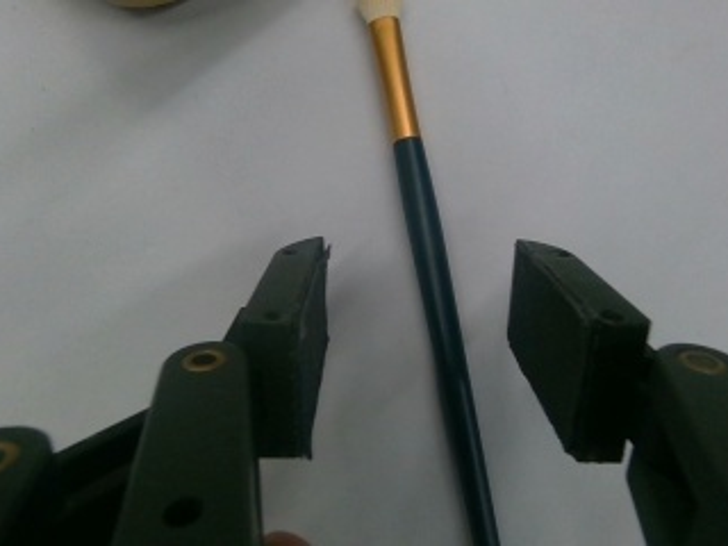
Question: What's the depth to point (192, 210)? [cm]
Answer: 12.1

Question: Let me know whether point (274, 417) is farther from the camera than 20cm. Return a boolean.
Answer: False

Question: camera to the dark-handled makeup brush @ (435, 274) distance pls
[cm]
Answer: 11.6

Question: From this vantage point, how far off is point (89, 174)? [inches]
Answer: 4.8

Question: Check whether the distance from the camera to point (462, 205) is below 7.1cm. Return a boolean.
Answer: False

